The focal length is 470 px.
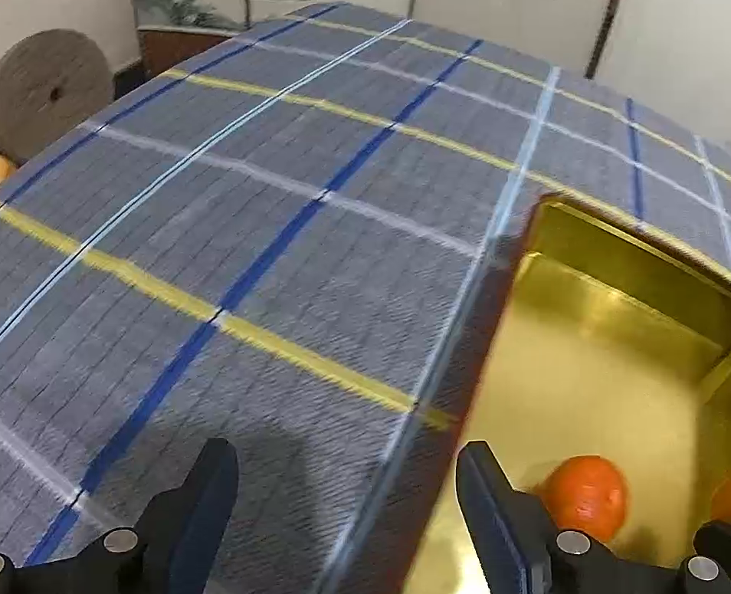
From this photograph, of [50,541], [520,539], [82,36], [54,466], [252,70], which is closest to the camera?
[520,539]

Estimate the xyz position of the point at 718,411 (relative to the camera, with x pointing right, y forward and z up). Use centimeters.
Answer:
(20.8, 21.2, -6.2)

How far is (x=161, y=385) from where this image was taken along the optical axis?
19.2 centimetres

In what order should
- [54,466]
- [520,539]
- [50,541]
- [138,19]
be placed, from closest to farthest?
[520,539] < [50,541] < [54,466] < [138,19]

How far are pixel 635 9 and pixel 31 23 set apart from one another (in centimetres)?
157.8

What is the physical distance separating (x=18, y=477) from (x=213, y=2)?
146.1 cm

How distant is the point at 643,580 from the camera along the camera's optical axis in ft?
0.21

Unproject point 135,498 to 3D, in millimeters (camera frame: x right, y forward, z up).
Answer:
(-91, 157, -79)

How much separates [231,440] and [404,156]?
230 millimetres

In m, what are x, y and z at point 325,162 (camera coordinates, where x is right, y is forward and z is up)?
(-0.027, 0.310, 0.091)

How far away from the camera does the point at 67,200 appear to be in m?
0.27

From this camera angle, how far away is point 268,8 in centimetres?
114.7

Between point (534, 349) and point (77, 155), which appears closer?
point (534, 349)

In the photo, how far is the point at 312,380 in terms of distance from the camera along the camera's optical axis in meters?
0.20

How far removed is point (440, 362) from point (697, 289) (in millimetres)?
165

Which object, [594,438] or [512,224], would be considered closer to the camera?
[594,438]

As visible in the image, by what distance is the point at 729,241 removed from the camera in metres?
0.33

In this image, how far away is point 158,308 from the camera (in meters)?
0.22

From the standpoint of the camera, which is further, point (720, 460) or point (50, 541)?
point (720, 460)

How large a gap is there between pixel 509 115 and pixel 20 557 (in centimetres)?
46.8

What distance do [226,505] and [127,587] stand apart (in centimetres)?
3.8

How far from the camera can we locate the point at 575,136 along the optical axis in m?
0.39

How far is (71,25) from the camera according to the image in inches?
44.44
